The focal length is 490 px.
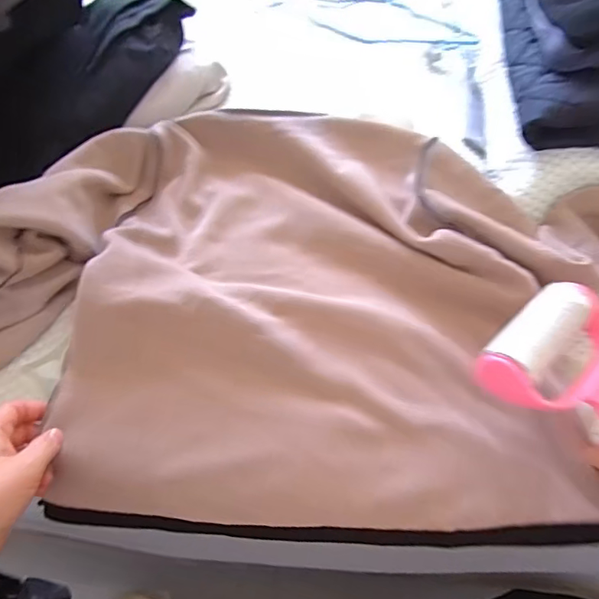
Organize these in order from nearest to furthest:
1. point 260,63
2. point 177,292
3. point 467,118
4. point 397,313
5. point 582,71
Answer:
point 177,292 → point 397,313 → point 582,71 → point 467,118 → point 260,63

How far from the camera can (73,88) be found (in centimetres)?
57.5

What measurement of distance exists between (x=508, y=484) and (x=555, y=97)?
408 millimetres

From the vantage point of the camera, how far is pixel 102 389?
0.42 meters

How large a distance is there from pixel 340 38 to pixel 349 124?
319 mm

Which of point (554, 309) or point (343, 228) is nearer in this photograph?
point (554, 309)

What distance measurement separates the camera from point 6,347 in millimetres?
466

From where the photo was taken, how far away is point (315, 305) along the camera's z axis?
1.655 ft

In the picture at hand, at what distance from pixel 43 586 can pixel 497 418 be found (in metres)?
0.39

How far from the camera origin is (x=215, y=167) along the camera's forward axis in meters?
0.61

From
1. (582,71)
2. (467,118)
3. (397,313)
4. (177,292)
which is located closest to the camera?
(177,292)

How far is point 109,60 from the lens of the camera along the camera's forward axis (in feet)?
2.01

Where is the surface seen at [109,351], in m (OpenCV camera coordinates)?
(-0.169, 0.047, 0.428)

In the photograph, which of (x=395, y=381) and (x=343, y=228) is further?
(x=343, y=228)

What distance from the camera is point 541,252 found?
497 millimetres

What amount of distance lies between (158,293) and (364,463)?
0.24 metres

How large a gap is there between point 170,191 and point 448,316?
1.150ft

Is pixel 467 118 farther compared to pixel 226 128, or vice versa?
pixel 467 118

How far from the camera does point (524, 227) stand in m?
0.56

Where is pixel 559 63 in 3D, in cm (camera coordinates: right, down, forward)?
(28.2, -25.4, 58.3)

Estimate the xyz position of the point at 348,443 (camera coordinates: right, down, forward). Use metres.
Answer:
(0.043, 0.129, 0.431)

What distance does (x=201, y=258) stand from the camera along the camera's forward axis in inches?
21.37

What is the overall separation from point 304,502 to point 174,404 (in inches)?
5.58
